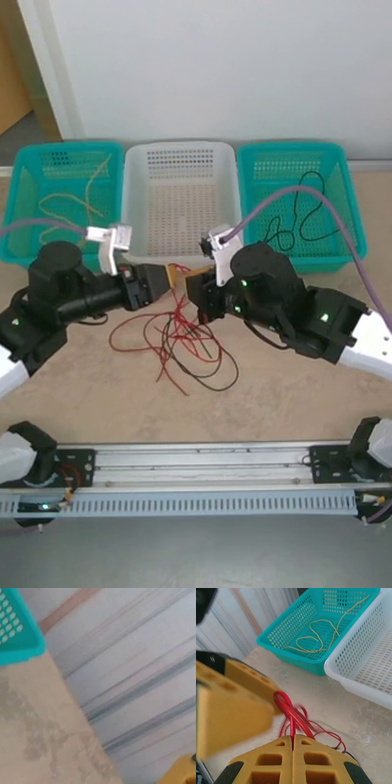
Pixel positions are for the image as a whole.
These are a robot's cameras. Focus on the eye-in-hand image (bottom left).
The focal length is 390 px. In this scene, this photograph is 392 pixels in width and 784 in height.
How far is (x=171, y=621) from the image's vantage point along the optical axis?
73.8 cm

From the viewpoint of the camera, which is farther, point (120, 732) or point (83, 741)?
point (120, 732)

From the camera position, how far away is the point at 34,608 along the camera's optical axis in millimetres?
846

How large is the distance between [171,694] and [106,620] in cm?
19.5

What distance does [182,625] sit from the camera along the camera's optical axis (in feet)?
2.398

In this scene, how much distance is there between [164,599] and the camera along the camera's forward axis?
2.420ft

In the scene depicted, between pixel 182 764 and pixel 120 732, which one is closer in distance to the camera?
pixel 182 764

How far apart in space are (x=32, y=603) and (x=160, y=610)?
28.3cm

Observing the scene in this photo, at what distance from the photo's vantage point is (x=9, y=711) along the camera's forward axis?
57.2cm

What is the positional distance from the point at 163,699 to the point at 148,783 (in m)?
0.179

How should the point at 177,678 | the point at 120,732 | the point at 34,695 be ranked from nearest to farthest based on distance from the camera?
the point at 34,695
the point at 177,678
the point at 120,732

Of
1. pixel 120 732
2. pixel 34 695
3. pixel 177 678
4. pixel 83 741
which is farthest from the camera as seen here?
pixel 120 732

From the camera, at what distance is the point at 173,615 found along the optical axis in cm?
73.5

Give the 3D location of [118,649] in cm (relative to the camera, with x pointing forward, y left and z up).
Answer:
(78.4, -4.0, 7.2)

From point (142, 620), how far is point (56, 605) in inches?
7.49

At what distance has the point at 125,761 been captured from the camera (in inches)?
31.78

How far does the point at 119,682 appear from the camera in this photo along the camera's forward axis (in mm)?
791

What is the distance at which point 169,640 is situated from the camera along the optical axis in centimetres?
74.4

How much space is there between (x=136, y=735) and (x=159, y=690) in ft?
0.338

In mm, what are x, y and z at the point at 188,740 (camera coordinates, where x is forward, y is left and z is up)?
(753, -172, -104)

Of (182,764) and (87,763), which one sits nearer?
(182,764)

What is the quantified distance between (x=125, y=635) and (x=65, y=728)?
228 mm

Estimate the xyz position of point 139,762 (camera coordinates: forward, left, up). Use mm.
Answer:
(796, -84, -158)
